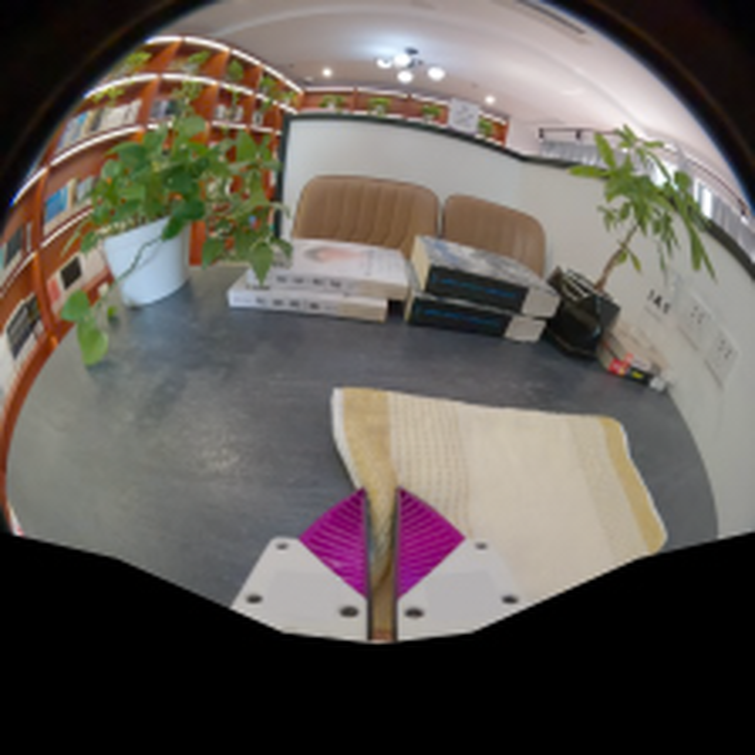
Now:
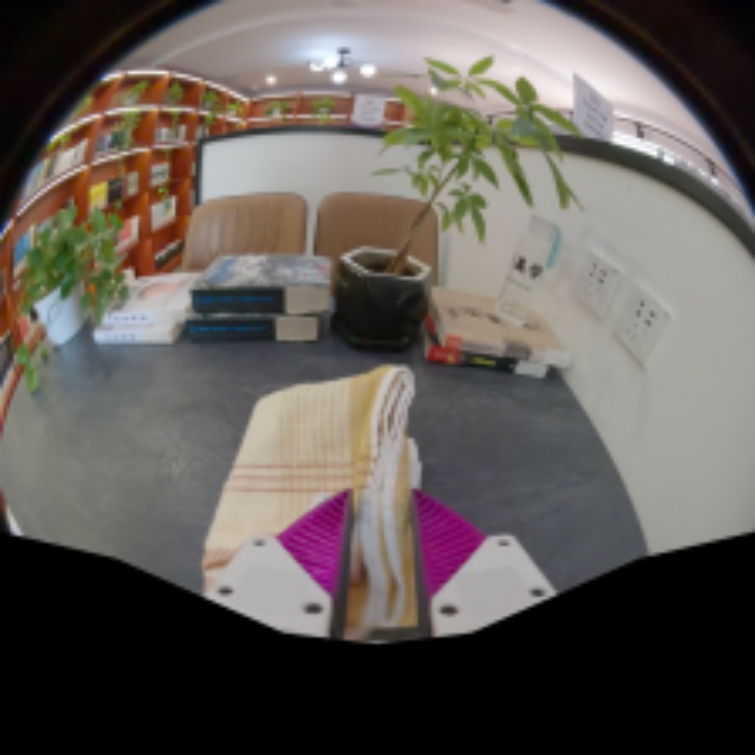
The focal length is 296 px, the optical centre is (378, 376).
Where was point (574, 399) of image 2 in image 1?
[677, 409]
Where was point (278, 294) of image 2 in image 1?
[520, 293]
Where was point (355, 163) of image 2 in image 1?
[451, 165]
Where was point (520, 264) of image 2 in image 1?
[658, 300]
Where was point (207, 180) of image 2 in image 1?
[291, 157]
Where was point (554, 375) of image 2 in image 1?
[666, 390]
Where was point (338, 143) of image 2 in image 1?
[436, 142]
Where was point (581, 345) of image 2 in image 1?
[682, 367]
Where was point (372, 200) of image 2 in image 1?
[492, 207]
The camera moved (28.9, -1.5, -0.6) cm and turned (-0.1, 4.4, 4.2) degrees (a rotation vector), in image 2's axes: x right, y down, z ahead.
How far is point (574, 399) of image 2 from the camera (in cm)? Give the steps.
Match in image 1: (677, 409)
Lens distortion: too large to triangulate
Estimated depth ≈ 41.0 cm
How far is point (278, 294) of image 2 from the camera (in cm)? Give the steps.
Match in image 1: (520, 293)
Lens distortion: too large to triangulate
Estimated depth ≈ 36.9 cm
